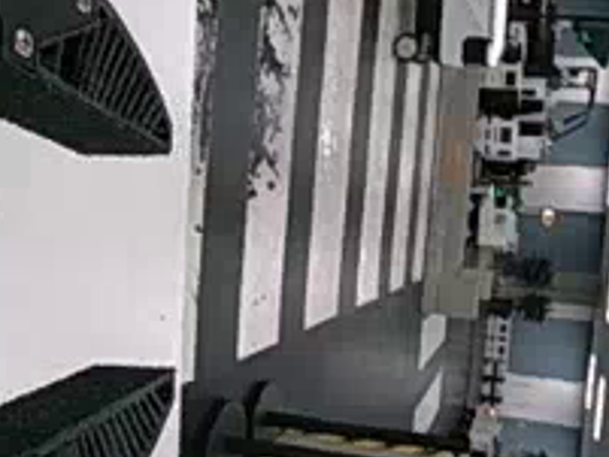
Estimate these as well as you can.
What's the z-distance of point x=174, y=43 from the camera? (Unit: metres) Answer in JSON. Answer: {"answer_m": 0.58}
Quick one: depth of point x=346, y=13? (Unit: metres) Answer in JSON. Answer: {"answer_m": 3.42}
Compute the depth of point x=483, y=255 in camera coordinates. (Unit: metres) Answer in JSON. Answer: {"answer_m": 9.86}
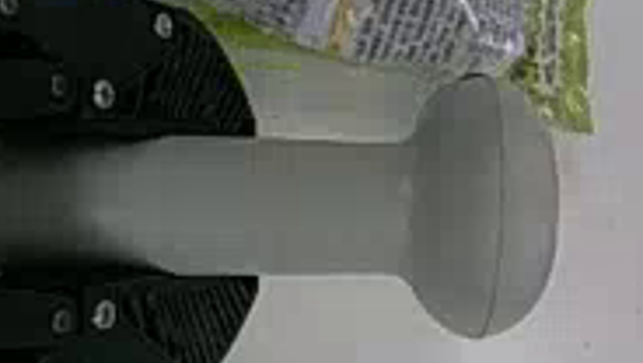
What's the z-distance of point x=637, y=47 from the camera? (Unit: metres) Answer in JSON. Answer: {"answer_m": 0.39}
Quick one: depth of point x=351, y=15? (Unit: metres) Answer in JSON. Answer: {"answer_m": 0.27}
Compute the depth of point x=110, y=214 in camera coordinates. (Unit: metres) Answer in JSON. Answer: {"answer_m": 0.20}
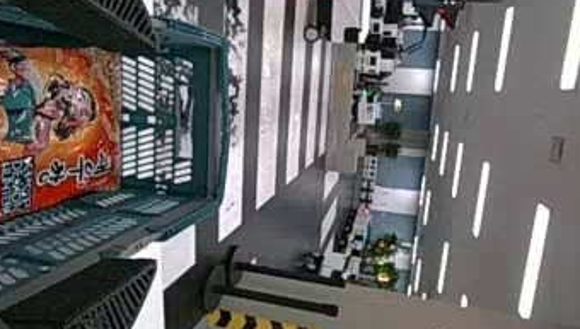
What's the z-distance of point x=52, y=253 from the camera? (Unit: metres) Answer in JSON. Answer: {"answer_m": 0.29}
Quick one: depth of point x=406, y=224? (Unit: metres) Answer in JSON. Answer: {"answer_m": 13.88}
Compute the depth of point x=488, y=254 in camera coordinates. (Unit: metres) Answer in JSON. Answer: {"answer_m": 5.29}
